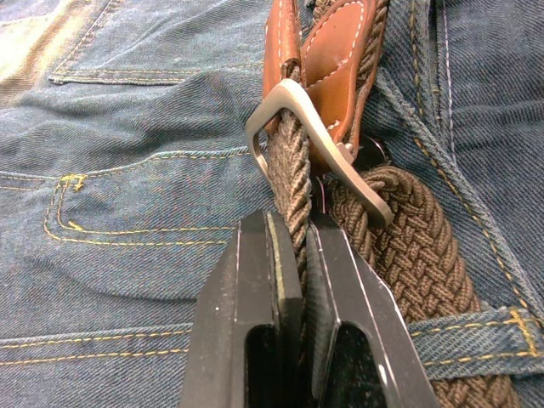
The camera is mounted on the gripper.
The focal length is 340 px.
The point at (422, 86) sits 113 mm from the camera.
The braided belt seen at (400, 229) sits 86 mm from the camera.
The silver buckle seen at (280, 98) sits 83 mm from the camera.
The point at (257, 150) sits 107 mm from the camera.
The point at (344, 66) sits 89 mm from the camera.
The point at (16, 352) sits 121 mm from the camera.
